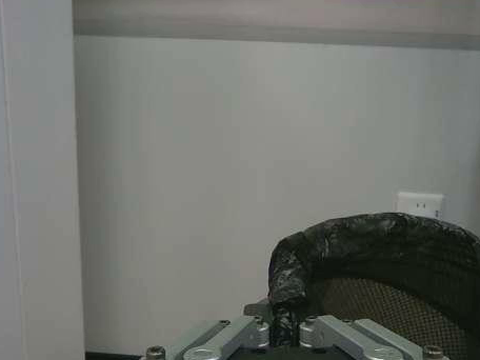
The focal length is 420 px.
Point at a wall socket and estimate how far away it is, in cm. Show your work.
Pixel: (417, 204)
Edges: (397, 204), (442, 206)
Span in pixels = √((442 - 397)² + (206 - 204)²) = 45 px
Physical span ≈ 8.1 cm
Distance = focal length · physical span / span in pixels = 420 · 8.1 / 45 = 75.6 cm
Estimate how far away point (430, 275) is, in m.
0.28
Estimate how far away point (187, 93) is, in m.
0.74
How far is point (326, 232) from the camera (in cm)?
26.0
